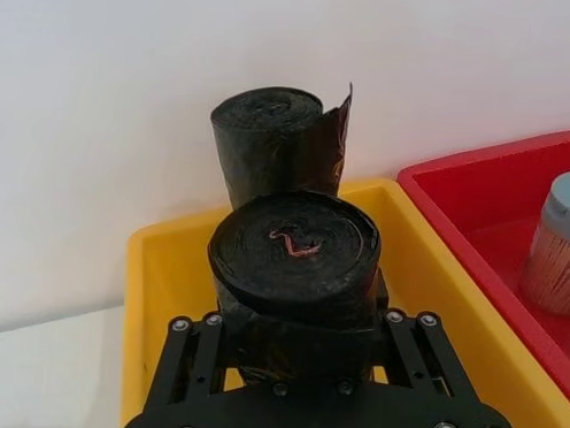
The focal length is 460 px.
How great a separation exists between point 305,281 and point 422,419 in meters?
0.043

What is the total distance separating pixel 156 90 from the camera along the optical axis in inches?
10.67

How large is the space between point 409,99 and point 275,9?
0.109 meters

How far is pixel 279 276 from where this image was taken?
0.392 ft

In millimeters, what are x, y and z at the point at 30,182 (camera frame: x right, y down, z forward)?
(-159, -20, 284)

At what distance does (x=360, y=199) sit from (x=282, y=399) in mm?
220

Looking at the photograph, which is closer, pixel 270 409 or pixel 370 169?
pixel 270 409

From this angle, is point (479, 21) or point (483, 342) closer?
point (483, 342)

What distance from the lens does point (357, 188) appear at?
313 mm

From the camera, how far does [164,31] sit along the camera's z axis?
25.5 centimetres

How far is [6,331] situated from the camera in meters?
0.335

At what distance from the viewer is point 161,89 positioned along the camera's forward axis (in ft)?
0.890

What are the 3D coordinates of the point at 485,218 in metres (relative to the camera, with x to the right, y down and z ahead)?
(0.159, 0.003, 0.358)

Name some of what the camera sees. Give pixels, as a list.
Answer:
- garbage bag (293, 245)

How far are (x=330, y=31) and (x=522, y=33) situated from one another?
13.3 centimetres

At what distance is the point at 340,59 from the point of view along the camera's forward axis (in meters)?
0.285

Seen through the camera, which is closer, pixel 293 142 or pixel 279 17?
pixel 293 142

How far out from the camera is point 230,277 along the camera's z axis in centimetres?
12.1
